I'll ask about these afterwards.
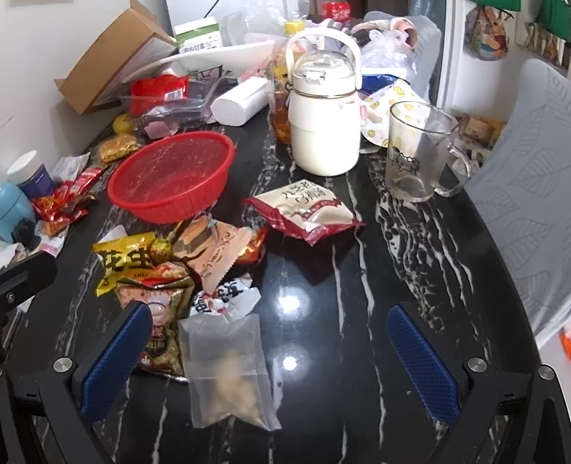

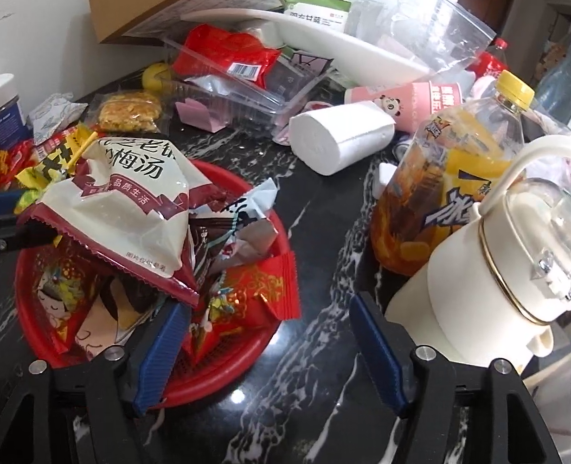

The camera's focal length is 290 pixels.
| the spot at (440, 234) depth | 8 inches |
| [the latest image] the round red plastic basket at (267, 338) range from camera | 5 inches |
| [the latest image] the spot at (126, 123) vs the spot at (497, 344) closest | the spot at (497, 344) |
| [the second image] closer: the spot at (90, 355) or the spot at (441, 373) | the spot at (441, 373) |
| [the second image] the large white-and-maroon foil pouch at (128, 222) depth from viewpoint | 4 inches |
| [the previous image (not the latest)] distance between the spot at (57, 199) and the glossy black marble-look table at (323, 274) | 18 inches |
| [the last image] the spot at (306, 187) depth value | 12 inches |
